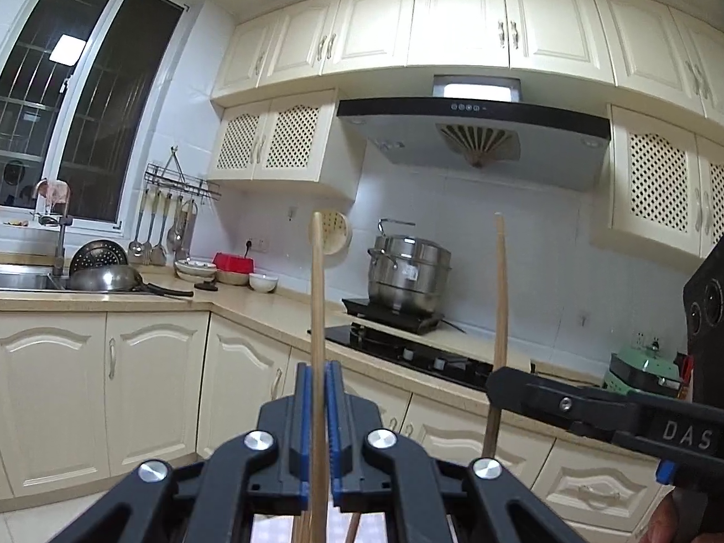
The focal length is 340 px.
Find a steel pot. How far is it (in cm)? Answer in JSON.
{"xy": [408, 273], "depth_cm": 105.0}
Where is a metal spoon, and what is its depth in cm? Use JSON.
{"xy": [159, 255], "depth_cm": 160.1}
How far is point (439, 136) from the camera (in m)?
1.061
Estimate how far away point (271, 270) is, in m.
1.855
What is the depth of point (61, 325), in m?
0.787
